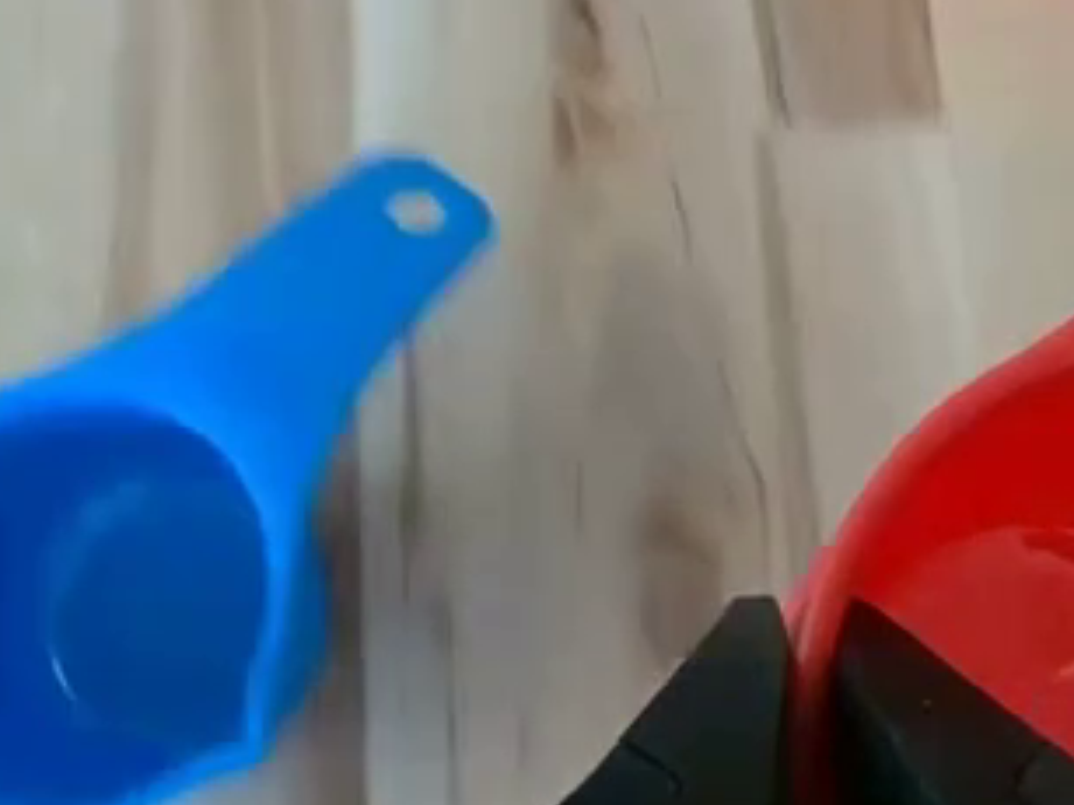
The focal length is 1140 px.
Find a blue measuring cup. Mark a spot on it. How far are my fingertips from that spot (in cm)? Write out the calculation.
Where the fingertips would meet: at (808, 656), depth ≈ 11.0 cm
Blue measuring cup: at (78, 572), depth ≈ 22.9 cm
Forward = object depth − fingertip depth = 22.9 − 11.0 = 11.9 cm
Right of the fingertips ≈ -13.7 cm
Down from the fingertips ≈ 0.4 cm
Distance = √(forward² + right² + down²) = √(11.9² + (-13.7)² + 0.4²) = 18.2 cm
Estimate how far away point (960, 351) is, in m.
0.247
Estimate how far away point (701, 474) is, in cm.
24.1
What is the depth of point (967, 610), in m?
0.128
